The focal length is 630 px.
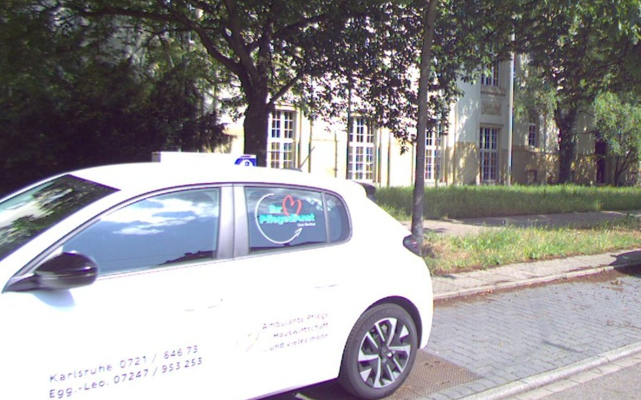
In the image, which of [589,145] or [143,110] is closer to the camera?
[143,110]

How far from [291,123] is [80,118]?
13227 millimetres

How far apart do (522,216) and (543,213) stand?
114 cm

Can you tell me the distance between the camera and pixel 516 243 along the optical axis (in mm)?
10207

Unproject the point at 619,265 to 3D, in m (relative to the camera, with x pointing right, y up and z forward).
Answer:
(4.32, -0.92, 8.57)

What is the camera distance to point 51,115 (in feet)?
56.1

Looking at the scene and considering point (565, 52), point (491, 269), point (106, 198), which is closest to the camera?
point (106, 198)

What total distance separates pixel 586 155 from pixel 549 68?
27726 mm

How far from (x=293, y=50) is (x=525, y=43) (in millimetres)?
5777

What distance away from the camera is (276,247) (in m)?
3.66

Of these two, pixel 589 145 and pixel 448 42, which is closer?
pixel 448 42

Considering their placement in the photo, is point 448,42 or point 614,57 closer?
point 448,42

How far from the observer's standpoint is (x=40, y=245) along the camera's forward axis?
3142 millimetres

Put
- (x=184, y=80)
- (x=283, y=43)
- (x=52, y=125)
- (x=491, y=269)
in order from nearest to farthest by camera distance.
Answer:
(x=491, y=269) < (x=283, y=43) < (x=52, y=125) < (x=184, y=80)

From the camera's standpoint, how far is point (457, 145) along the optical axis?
107 ft

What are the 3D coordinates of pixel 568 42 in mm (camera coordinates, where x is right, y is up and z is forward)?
(5825, 3582, 13994)

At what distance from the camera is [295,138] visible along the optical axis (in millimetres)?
28025

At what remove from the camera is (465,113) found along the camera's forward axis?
32732 millimetres

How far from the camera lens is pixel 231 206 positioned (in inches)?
143

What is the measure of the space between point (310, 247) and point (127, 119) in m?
15.7

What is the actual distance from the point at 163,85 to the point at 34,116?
3494 mm

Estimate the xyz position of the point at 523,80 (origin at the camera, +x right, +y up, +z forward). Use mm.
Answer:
(10413, 5927, 30922)

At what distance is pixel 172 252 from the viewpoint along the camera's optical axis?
3.50 metres
